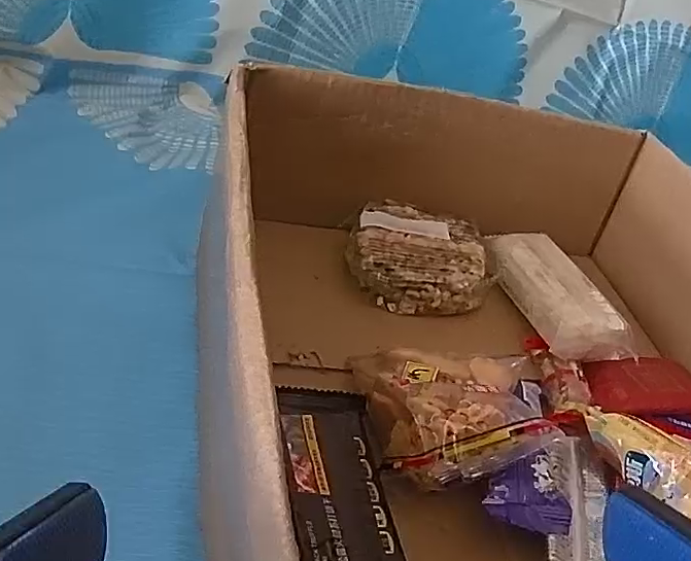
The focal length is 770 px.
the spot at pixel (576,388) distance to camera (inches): 15.1
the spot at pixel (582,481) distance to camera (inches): 13.1
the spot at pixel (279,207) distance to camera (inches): 18.8
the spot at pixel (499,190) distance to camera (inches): 19.3
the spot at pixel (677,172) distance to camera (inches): 17.9
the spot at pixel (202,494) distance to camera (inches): 13.0
